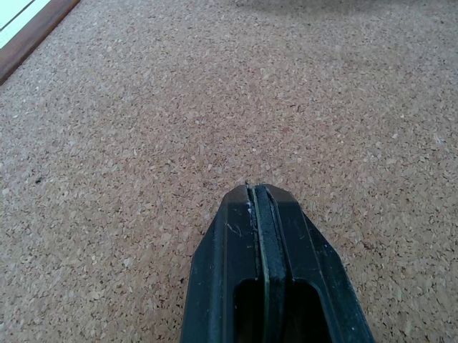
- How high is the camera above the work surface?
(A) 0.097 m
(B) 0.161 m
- (A) 0.097 m
